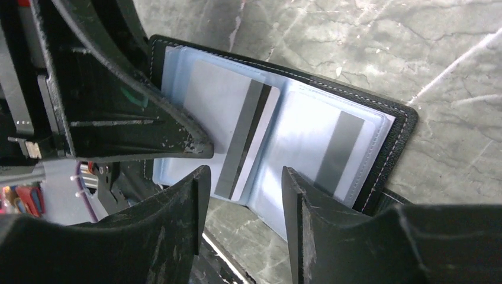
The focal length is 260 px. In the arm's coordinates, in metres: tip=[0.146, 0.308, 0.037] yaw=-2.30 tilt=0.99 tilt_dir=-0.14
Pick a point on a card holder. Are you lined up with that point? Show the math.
Card holder: pixel (274, 75)
Where the gripper would land if lowered straight down: (270, 166)
Offset right in the picture ≈ 0.007 m
Offset up in the picture ≈ 0.058 m
Picture right, in the arm's axes = (cos(yaw), sin(yaw)) = (cos(-2.30), sin(-2.30)) = (-0.666, -0.746)
Picture up, in the arm's axes = (-sin(yaw), cos(yaw)) = (0.746, -0.666)
Move = offset right × picture right + offset up × picture up = 0.007 × (-0.666, -0.746) + 0.058 × (0.746, -0.666) = (0.039, -0.044) m
New position = tip + move = (0.146, 0.308) + (0.039, -0.044) = (0.185, 0.264) m
Length of the move = √(0.039² + (-0.044)²) = 0.059 m
Lined up (within 0.02 m)? 0.059 ≥ 0.02, so no
